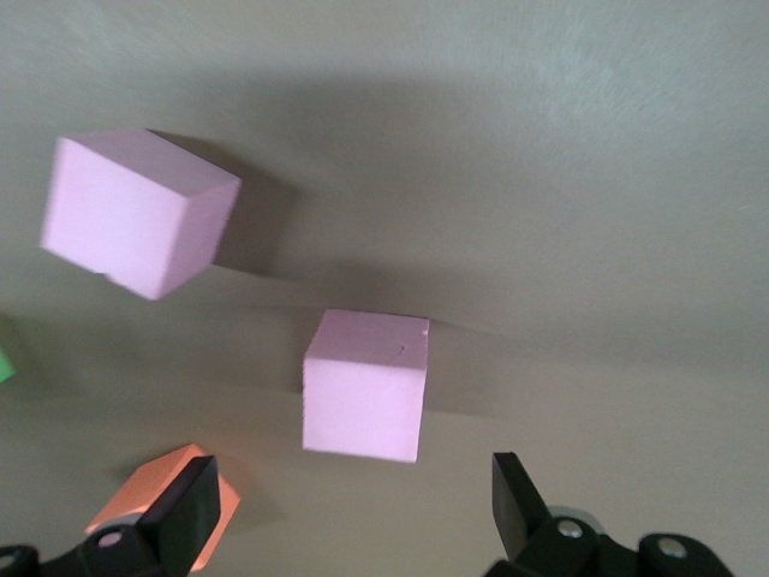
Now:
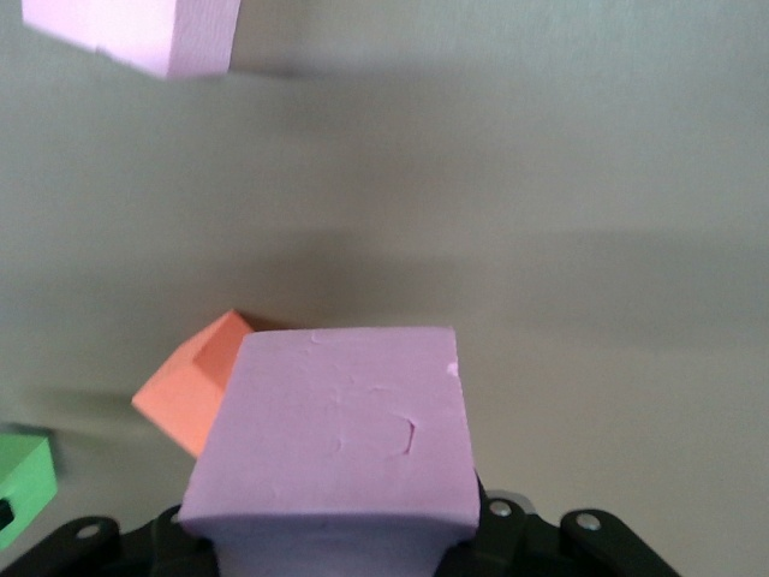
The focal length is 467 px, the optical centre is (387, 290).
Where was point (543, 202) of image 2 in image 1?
[469, 396]
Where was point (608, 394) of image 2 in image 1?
hidden
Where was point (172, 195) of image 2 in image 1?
[150, 346]
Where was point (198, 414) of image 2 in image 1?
hidden
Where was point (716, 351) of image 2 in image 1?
[612, 527]
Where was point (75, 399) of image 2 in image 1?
[31, 499]
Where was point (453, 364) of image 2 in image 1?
moved
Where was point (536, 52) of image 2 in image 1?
[467, 287]
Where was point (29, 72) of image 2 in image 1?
[40, 238]
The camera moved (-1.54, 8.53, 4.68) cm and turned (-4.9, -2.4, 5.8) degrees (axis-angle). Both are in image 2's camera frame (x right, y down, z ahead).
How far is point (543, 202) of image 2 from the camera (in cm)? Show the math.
In image 1: (469, 396)
Lens distortion: small
Corrected for the turn = (469, 396) rotated by (4.9, 2.4, -5.8) degrees = (496, 346)
Disparity in y = 346 - 202 = 144 px
Pixels from centre = 346 - 290 = 56 px
Depth = (focal length · move down - pixels from centre · move ahead) / disparity = (467 · 8.53 - 56 · 4.68) / 144 = (3983.51 - 262.08) / 144 = 3721.43 / 144 = 25.8 cm
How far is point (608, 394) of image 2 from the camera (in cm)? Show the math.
In image 1: hidden, so can't triangulate
Depth by eye ≈ 31.1 cm
